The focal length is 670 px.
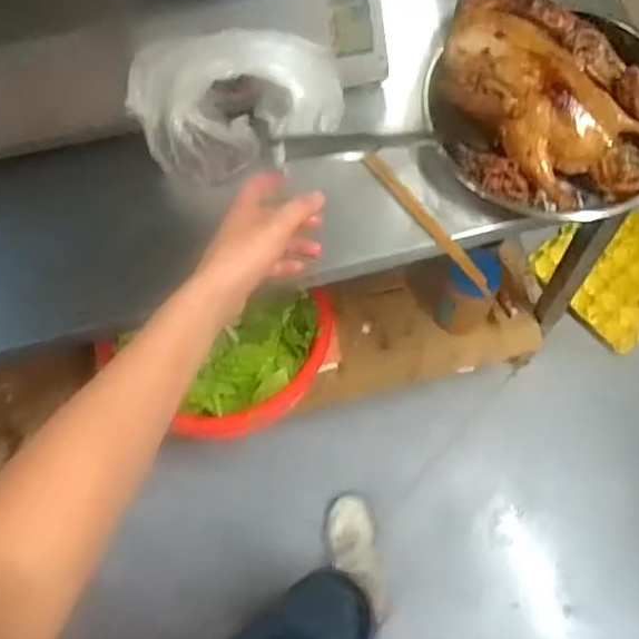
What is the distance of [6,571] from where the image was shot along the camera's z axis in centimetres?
32.7

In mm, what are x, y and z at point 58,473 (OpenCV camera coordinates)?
(-134, 79, 367)

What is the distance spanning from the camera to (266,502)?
139.2 centimetres

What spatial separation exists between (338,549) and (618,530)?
1.879 ft

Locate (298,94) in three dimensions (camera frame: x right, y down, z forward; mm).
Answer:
(-18, -224, 654)

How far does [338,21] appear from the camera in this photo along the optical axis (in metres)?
0.700

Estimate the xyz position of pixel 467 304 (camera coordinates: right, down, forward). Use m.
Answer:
(0.265, -0.029, 1.168)

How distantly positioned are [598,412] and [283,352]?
75.4cm

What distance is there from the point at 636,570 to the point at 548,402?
36.3cm

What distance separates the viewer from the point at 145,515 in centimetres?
134.5

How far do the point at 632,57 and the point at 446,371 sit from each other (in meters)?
0.645

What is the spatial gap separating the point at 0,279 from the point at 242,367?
1.136ft

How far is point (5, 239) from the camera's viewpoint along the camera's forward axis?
93.7cm

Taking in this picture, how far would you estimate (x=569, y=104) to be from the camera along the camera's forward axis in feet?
2.177

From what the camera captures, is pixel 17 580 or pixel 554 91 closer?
pixel 17 580

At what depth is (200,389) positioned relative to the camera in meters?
0.974

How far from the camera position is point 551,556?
136.6 centimetres

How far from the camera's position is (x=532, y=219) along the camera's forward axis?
2.372 feet

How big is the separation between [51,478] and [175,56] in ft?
1.415
